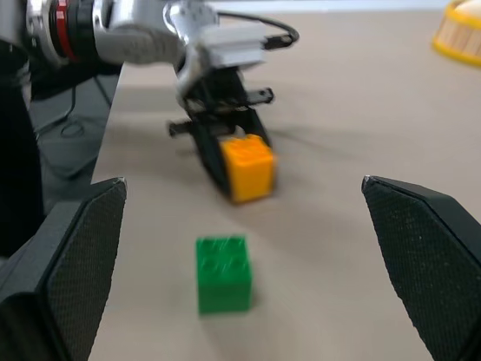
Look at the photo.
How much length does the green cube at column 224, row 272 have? From one end to the other, the green cube at column 224, row 272 is roughly 44 mm.
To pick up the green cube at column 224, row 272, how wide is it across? Side to side, the width of the green cube at column 224, row 272 is about 29 mm.
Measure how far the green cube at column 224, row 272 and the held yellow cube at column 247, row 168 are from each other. The distance from the green cube at column 224, row 272 to the held yellow cube at column 247, row 168 is 88 mm.
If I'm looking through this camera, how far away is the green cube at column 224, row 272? The range from the camera to the green cube at column 224, row 272 is 181 mm.
